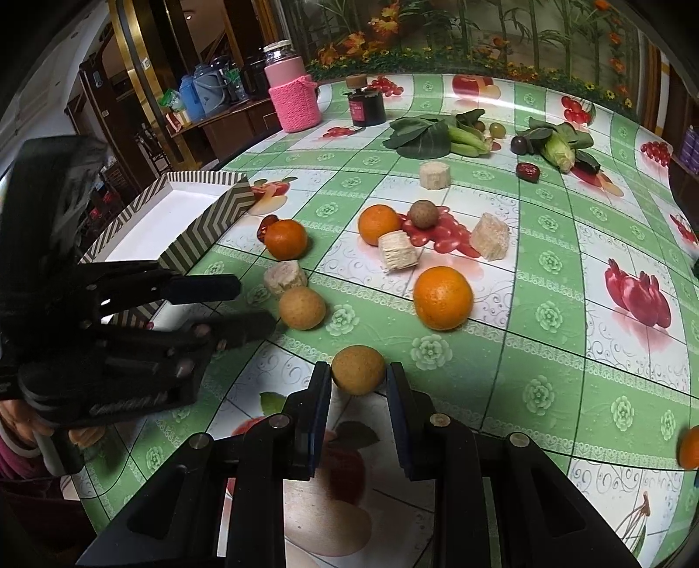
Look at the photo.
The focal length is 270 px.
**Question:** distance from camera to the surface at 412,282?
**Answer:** 17.0 cm

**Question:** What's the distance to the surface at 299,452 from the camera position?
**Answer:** 6.7 cm

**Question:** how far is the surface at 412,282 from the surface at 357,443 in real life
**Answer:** 10.2 cm

